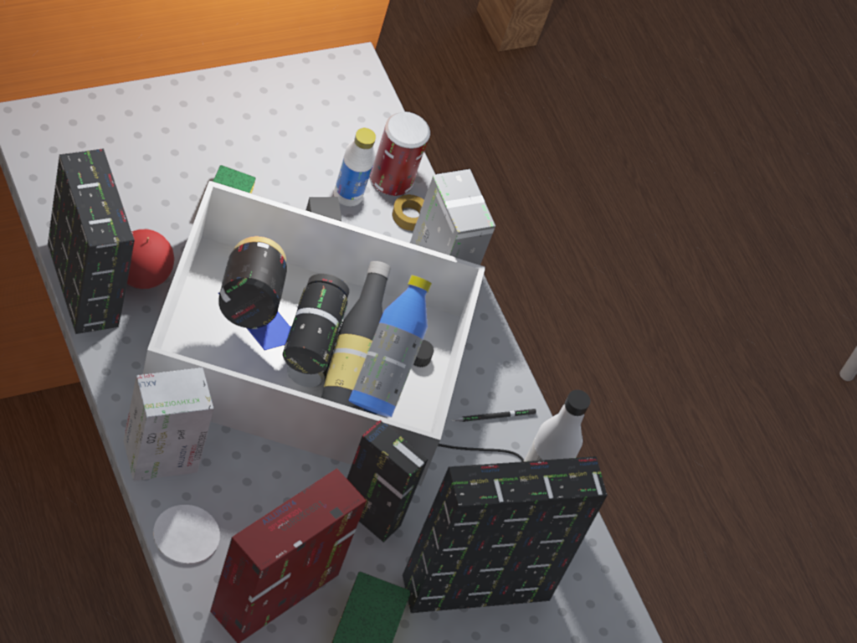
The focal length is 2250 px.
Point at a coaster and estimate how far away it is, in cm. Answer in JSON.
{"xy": [186, 534], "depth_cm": 292.4}
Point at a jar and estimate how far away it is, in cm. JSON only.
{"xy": [315, 324], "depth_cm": 301.4}
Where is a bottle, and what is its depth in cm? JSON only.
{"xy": [356, 337], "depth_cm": 304.8}
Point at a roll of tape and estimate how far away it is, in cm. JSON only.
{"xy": [405, 203], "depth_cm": 331.0}
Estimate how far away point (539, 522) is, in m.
2.79
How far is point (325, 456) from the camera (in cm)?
304.2
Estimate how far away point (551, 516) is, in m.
2.78
